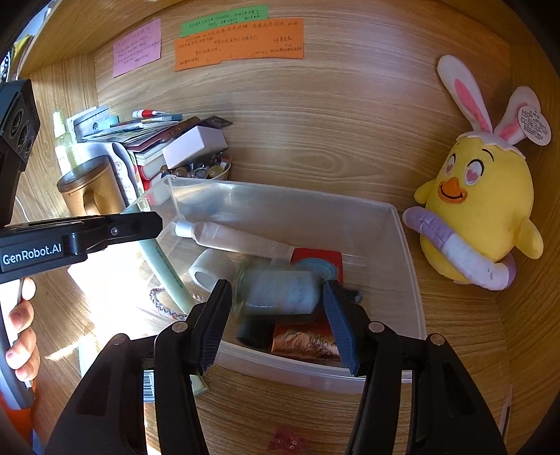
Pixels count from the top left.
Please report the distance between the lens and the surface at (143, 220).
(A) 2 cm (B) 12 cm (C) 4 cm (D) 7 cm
B
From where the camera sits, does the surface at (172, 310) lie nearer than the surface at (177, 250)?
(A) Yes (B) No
A
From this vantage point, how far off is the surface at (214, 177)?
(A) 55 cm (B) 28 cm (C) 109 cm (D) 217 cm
B
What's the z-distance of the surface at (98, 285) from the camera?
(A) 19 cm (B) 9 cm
A
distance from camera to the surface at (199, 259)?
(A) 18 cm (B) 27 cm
A
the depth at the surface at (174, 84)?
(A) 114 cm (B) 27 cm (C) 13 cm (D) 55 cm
B
